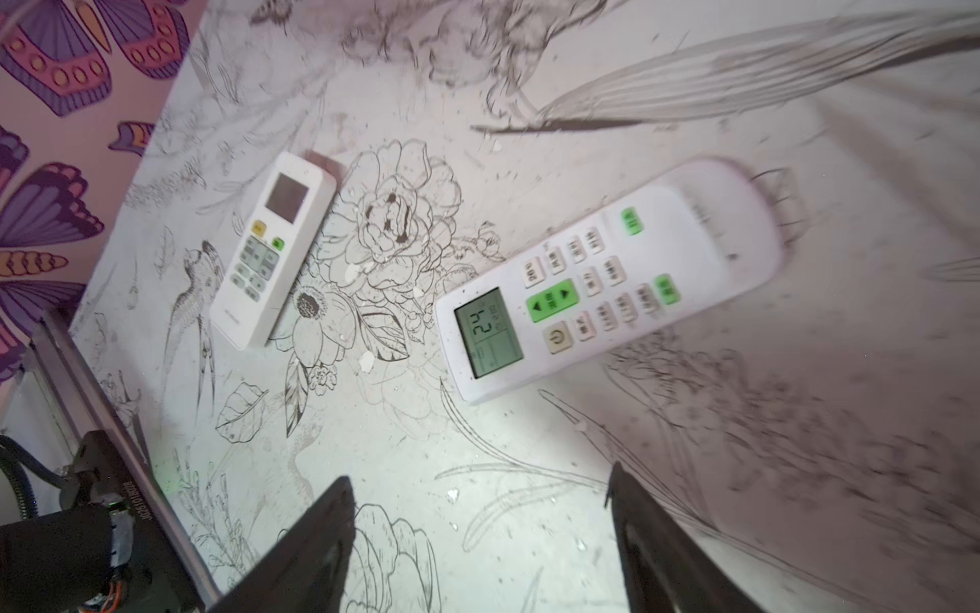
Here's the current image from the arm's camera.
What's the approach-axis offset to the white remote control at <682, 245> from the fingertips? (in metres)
0.071 m.

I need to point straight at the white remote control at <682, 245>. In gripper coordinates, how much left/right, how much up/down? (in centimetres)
Right 8.3 cm and up 4.3 cm.

